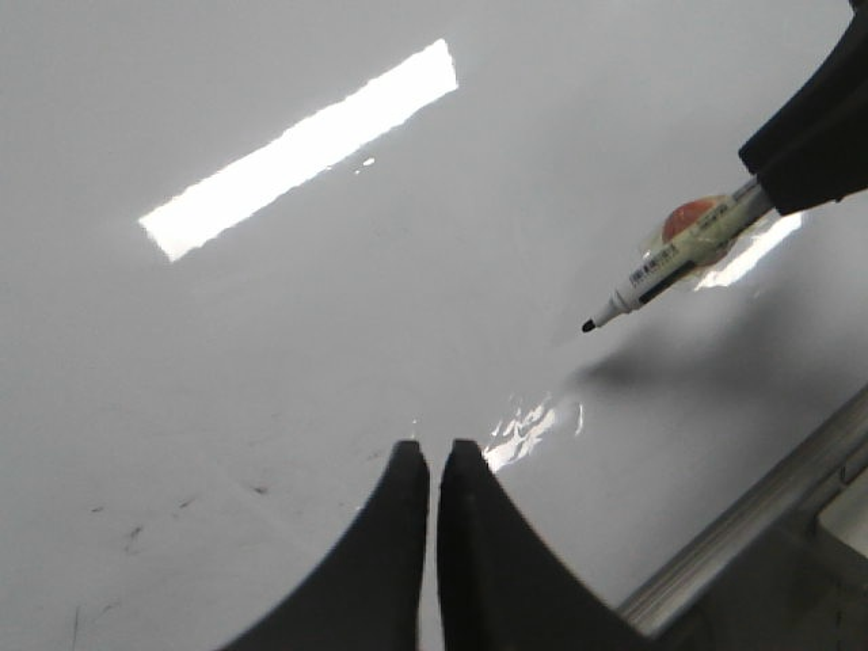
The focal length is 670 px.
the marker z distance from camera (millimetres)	257
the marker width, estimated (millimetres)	14
